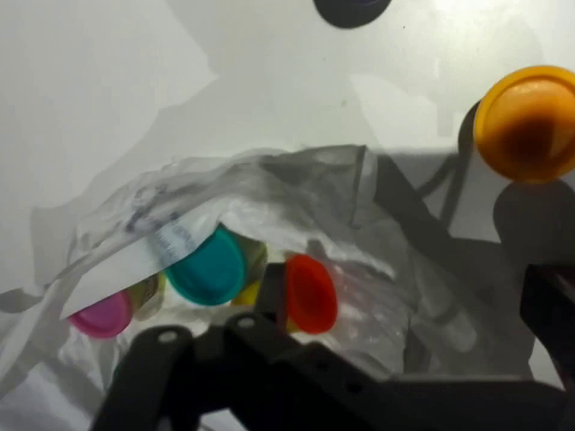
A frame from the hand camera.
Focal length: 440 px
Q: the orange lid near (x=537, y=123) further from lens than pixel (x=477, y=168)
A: nope
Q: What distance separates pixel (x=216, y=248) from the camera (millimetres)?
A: about 252 millimeters
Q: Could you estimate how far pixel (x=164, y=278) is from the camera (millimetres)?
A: about 325 millimeters
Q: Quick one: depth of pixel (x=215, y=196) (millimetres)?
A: about 235 millimeters
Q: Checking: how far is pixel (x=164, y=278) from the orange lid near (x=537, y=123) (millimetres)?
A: about 257 millimeters
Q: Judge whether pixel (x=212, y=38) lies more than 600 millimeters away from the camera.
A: nope
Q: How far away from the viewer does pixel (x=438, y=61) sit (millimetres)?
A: about 239 millimeters
